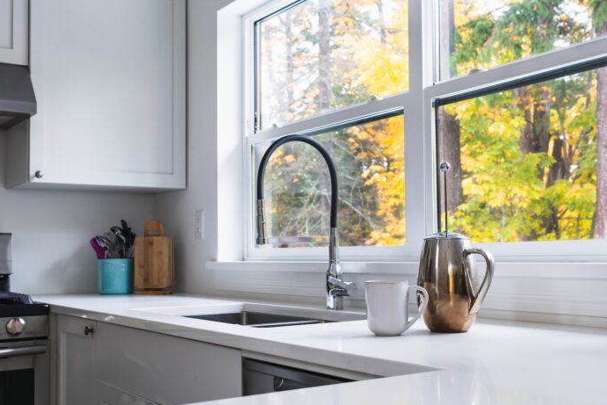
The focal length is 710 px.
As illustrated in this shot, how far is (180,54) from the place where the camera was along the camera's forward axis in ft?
10.7

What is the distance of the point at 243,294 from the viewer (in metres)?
2.80

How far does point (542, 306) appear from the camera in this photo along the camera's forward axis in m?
1.66

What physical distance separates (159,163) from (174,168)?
73 mm

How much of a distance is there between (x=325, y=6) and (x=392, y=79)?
51cm

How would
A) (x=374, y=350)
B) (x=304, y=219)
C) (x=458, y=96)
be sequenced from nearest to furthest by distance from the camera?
(x=374, y=350), (x=458, y=96), (x=304, y=219)

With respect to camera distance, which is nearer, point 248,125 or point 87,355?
point 87,355

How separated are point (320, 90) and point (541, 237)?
1154 millimetres

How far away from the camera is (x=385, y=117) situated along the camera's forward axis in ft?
7.61

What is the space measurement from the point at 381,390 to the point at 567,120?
111 cm

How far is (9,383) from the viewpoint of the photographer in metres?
2.41

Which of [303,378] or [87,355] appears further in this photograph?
[87,355]

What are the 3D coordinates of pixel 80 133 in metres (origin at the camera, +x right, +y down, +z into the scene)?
(-0.92, -0.29, 2.94)

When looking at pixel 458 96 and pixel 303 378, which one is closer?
pixel 303 378

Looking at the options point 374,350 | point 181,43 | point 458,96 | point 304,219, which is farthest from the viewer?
point 181,43

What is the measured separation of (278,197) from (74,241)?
1.05 meters

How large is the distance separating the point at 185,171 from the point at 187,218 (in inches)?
8.4

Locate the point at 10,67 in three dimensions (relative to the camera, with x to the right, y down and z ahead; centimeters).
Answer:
(-115, -53, 278)

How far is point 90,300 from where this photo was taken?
2699mm

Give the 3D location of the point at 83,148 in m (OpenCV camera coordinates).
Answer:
(-0.91, -0.22, 2.94)

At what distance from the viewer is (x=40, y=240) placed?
317 centimetres

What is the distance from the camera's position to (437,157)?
82.2 inches

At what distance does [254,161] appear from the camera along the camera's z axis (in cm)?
304
